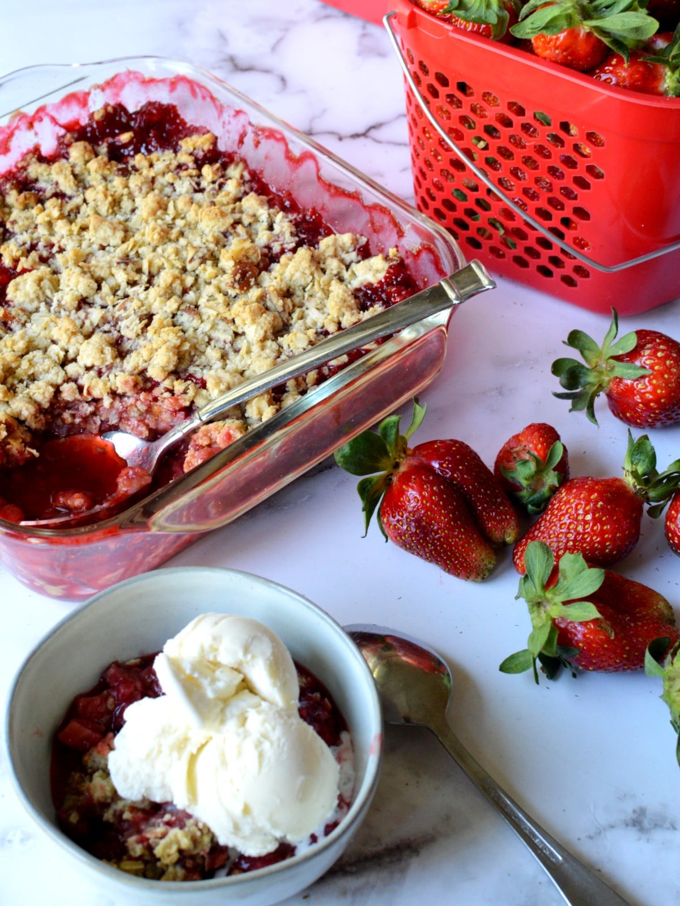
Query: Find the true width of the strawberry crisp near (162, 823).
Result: The width across the strawberry crisp near (162, 823) works out to 0.094 metres.
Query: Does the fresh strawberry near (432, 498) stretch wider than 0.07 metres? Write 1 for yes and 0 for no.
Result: 0
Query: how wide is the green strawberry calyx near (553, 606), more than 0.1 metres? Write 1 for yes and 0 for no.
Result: 0
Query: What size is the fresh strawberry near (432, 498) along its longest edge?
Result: The actual length of the fresh strawberry near (432, 498) is close to 0.067 metres.
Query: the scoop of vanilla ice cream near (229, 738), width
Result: A grasp on the scoop of vanilla ice cream near (229, 738) requires a jaw opening of about 0.061 metres.
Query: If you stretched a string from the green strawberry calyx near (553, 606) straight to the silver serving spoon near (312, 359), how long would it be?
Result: The green strawberry calyx near (553, 606) and the silver serving spoon near (312, 359) sit about 0.134 metres from each other.
